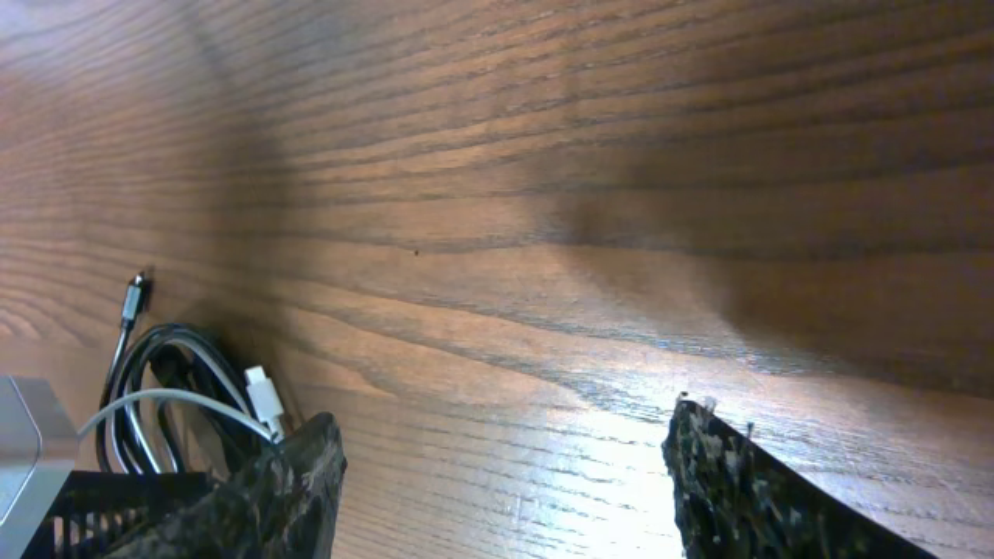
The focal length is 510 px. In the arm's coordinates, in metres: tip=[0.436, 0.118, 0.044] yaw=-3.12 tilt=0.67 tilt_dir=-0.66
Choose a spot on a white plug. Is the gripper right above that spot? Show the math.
White plug: pixel (264, 396)
Going straight down, the gripper lands at: (592, 398)
Offset right in the picture ~ -0.142 m
Offset up in the picture ~ -0.020 m
Picture right, in the arm's axes = (cos(yaw), sin(yaw)) = (cos(-3.12), sin(-3.12)) = (-1.000, -0.022)
Picture up, in the arm's axes = (-sin(yaw), cos(yaw)) = (0.022, -1.000)
Move = offset right * picture right + offset up * picture up = -0.142 * (-1.000, -0.022) + (-0.020) * (0.022, -1.000) = (0.142, 0.023) m
New position = tip + move = (0.436, 0.118) + (0.142, 0.023) = (0.578, 0.141) m
Length of the move = sqrt(0.142**2 + 0.023**2) = 0.144 m
Lined up (within 0.02 m)? 0.144 >= 0.02, so no
